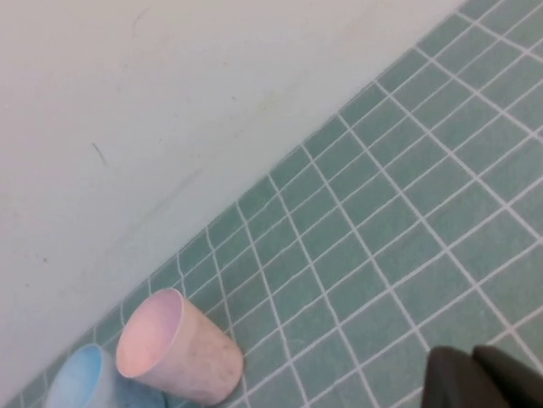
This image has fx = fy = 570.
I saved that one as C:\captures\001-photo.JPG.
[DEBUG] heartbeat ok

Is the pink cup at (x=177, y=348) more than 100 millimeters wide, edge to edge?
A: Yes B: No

B

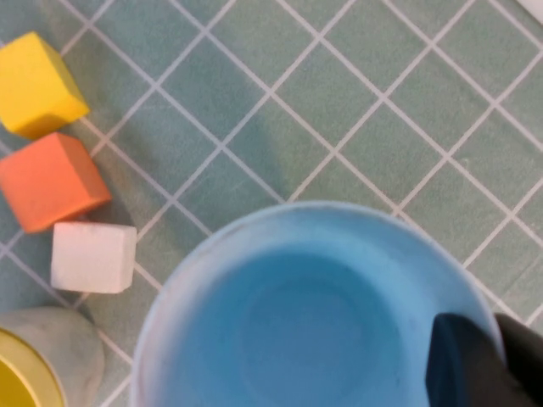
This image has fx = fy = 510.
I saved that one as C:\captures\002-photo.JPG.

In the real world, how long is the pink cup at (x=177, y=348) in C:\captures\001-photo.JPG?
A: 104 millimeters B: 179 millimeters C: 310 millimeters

A

